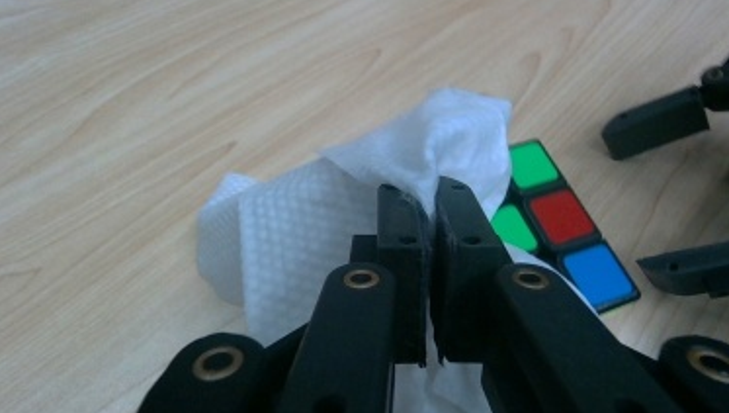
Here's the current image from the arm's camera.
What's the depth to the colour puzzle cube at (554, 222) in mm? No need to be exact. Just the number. 162
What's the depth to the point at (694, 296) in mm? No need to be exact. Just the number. 166
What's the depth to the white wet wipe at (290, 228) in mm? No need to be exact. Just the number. 124
